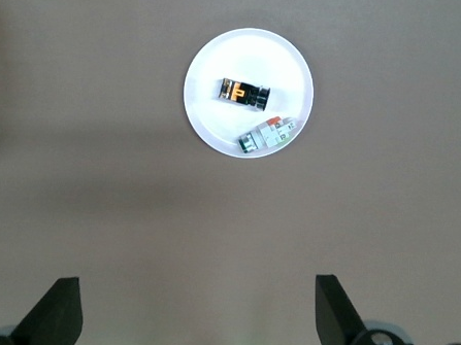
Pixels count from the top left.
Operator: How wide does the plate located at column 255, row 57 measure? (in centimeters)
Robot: 18.5 cm.
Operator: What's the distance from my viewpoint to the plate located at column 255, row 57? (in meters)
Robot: 0.569 m.
